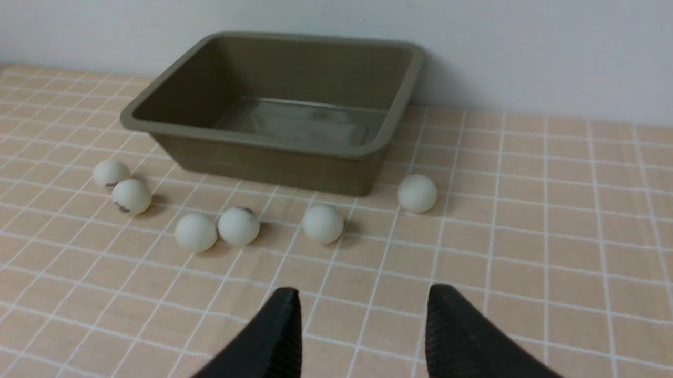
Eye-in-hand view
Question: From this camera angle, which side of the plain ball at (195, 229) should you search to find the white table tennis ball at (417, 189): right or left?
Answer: right

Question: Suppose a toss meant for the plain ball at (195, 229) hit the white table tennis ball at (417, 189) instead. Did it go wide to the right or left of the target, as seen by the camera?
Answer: right

